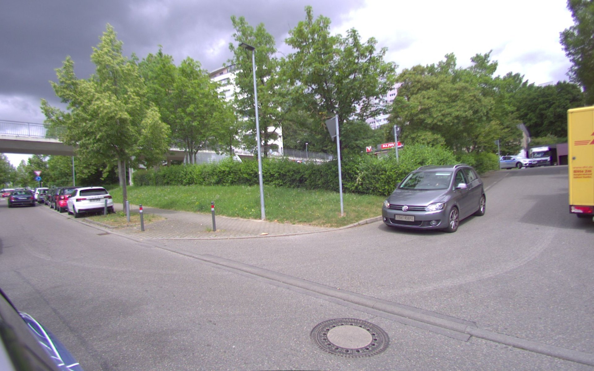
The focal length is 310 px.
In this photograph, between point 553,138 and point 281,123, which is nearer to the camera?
point 281,123

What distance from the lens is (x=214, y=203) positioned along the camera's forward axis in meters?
14.3

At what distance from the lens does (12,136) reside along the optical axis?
25.7 metres

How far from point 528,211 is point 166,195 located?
1880 centimetres

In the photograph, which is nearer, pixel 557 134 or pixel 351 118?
pixel 351 118

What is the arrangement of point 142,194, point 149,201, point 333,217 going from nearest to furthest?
point 333,217, point 149,201, point 142,194

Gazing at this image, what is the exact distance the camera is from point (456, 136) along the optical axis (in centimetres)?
1797

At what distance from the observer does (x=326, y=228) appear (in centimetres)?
891

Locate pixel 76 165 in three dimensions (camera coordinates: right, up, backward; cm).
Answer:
(-2975, 250, -4248)

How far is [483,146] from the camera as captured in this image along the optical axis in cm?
2632

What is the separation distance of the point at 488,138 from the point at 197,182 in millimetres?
22533

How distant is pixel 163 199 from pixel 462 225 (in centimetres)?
1659

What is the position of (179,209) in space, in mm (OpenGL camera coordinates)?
(-5773, -1258, -15811)

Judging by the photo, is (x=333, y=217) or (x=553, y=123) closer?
(x=333, y=217)

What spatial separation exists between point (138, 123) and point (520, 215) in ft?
49.0

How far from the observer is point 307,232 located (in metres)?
8.53

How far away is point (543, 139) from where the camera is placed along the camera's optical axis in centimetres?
6927

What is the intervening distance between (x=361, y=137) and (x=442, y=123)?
17.6ft

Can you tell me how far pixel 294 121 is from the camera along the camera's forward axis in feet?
48.7

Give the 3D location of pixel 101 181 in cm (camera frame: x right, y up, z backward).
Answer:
(-2611, 40, -4215)

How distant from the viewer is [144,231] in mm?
10199

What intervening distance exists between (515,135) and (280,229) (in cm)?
4721

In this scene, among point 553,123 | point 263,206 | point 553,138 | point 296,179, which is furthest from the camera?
point 553,123
